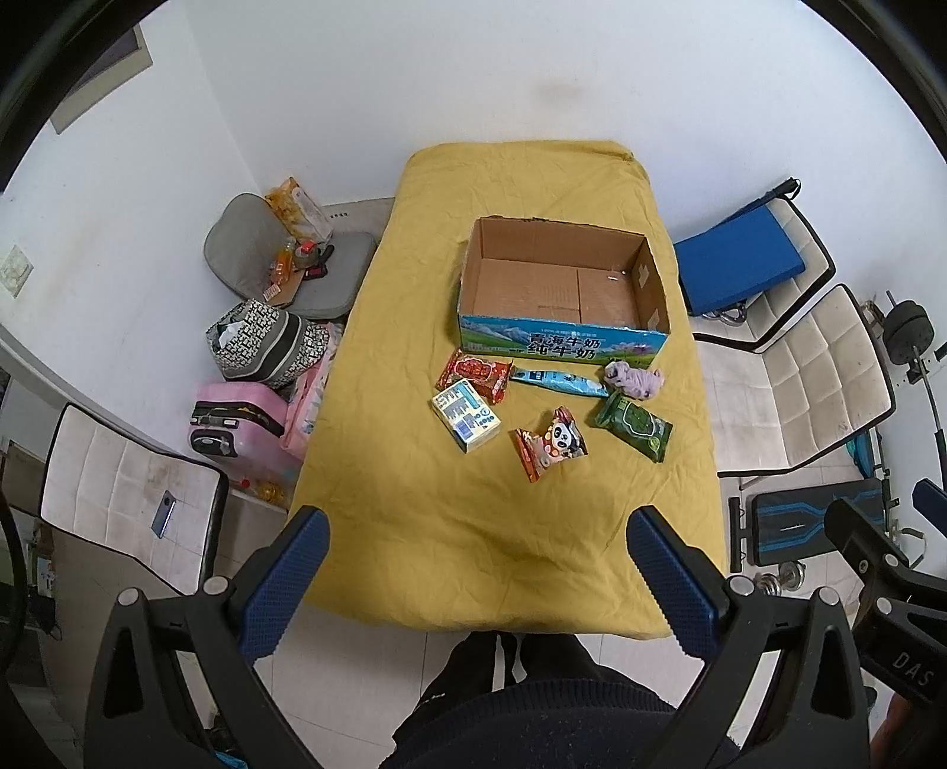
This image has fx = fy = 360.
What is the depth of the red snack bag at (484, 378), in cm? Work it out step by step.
Actual size ~ 10.4 cm
Edge pixels: (445, 368), (506, 385)
Apparent size = sqrt((506 - 445)**2 + (385 - 368)**2) = 63 px
Distance = focal length * actual size / apparent size = 360 * 10.4 / 63 = 59.4 cm
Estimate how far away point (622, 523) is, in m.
0.469
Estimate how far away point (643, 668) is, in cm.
84.5
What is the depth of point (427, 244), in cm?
73.2
